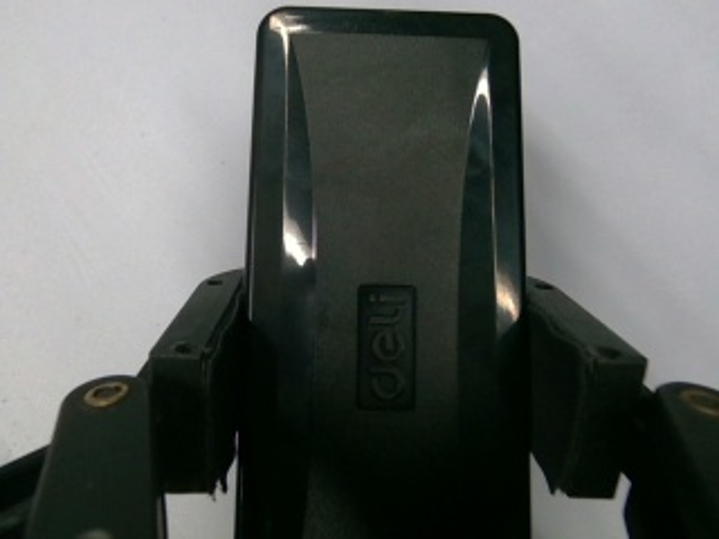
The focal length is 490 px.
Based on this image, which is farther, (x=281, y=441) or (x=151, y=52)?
(x=151, y=52)

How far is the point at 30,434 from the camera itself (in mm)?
116

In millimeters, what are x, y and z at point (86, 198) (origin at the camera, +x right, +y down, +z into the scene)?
(-76, -20, 131)

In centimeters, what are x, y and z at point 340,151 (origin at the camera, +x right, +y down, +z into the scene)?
(-0.3, -1.9, 7.7)

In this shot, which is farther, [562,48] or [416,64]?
[562,48]

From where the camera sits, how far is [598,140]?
0.140 meters

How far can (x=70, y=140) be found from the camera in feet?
0.442

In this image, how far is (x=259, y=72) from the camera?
0.079 metres

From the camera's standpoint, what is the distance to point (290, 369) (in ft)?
0.235

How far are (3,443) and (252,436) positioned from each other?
0.286ft

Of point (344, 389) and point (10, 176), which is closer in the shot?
point (344, 389)

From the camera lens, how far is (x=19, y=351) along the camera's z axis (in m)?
0.121

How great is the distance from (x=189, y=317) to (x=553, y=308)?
5.5 cm

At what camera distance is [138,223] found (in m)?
0.130

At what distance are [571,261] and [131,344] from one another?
117 mm

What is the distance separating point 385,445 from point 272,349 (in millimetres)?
21

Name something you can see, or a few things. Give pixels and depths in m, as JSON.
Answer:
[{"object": "eraser", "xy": [387, 225], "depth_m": 0.075}]

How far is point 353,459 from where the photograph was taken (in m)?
0.070
